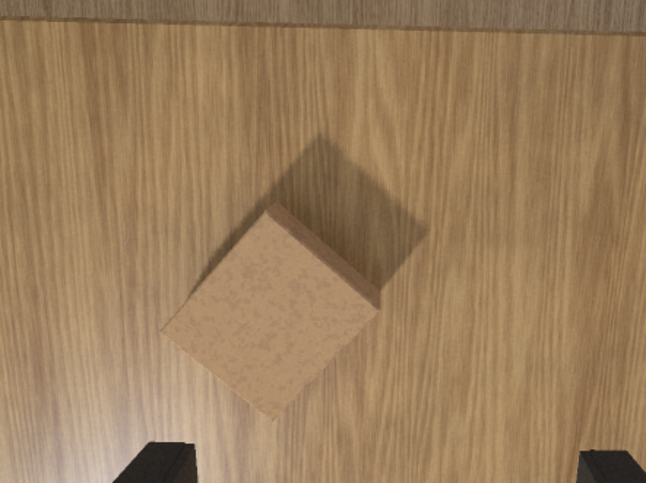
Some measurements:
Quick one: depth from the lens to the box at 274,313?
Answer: Depth: 8.5 inches.
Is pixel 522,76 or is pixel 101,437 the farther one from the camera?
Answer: That would be pixel 101,437.
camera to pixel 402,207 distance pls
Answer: It's about 8.9 inches away.
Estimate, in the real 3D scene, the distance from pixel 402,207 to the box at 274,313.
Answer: Around 2.6 inches.
